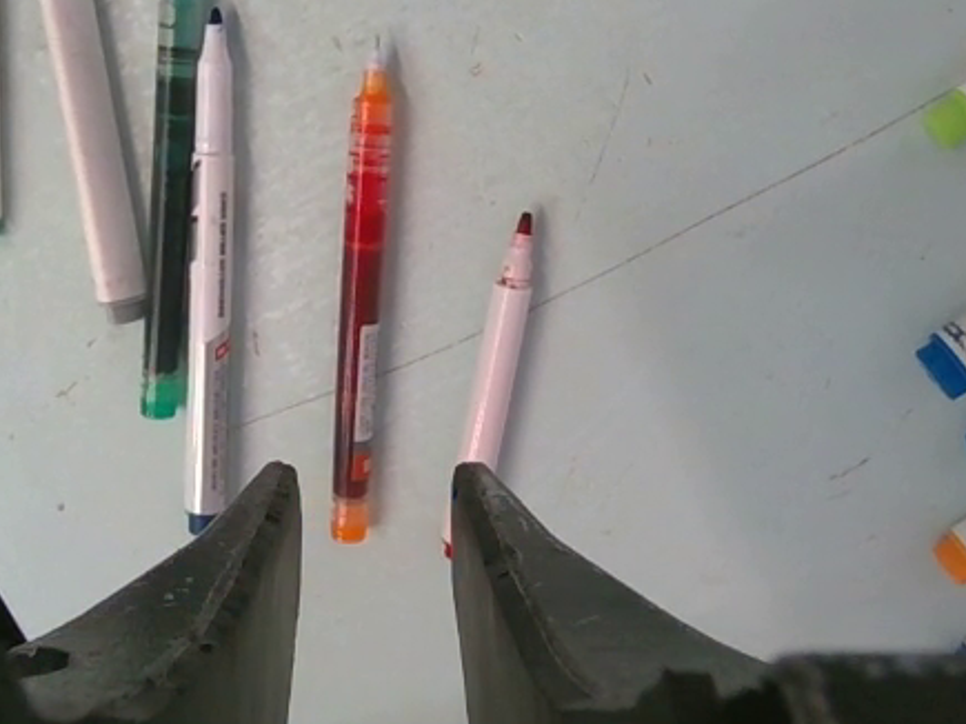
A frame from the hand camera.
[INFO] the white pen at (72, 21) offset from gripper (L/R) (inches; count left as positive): 3
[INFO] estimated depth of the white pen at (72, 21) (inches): 9
